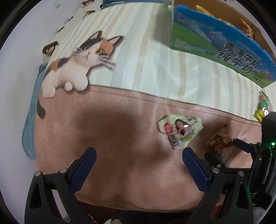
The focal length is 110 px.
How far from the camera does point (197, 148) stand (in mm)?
168

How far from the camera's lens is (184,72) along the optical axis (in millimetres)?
175

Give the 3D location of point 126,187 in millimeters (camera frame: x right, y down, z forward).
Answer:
(-27, 141, 181)

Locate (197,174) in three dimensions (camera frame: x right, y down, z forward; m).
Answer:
(0.050, 0.049, 0.073)

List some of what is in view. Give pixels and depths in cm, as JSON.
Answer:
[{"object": "pale green sachet", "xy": [180, 125], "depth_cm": 17.0}, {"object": "blue-and-green snack box", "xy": [215, 44], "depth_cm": 12.9}]

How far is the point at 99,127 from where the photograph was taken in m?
0.183

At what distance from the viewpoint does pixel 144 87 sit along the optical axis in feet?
0.598

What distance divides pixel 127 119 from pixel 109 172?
11.0cm

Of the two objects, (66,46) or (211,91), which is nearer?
(211,91)

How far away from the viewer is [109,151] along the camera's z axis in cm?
18.1

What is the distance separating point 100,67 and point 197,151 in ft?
0.813

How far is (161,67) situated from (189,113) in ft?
0.327

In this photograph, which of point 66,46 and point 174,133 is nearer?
point 174,133

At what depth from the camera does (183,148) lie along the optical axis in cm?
17.0

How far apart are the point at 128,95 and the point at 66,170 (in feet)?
0.498

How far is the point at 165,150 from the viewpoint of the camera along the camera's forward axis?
0.174 metres

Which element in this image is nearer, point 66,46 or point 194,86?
point 194,86

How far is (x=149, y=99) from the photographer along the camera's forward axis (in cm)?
18.2
